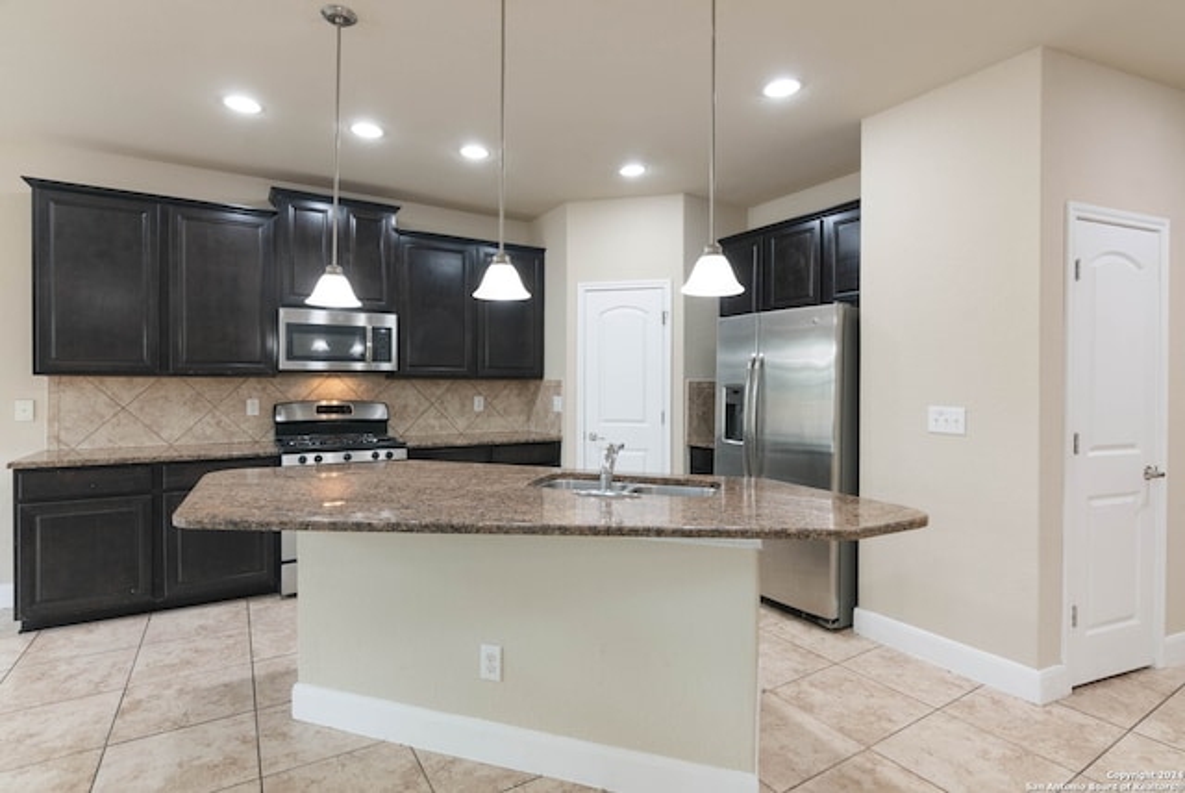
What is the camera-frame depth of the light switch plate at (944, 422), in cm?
295.7
